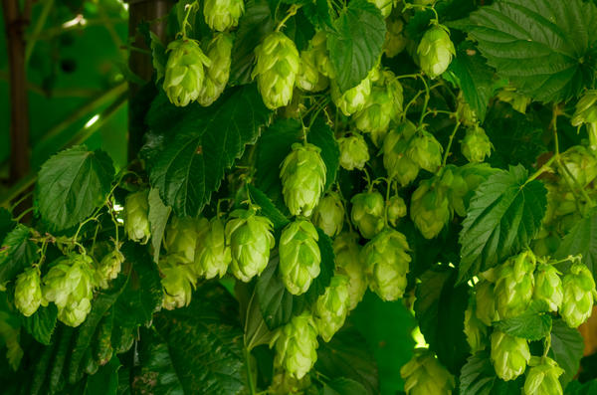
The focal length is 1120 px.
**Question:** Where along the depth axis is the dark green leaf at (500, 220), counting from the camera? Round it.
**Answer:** Approximately 22 in.

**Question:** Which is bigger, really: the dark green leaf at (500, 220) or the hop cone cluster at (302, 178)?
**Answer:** The bigger one is the dark green leaf.

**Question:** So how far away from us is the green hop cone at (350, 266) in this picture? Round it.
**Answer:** Maybe 24 in.

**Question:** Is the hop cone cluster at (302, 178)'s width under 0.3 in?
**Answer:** No.

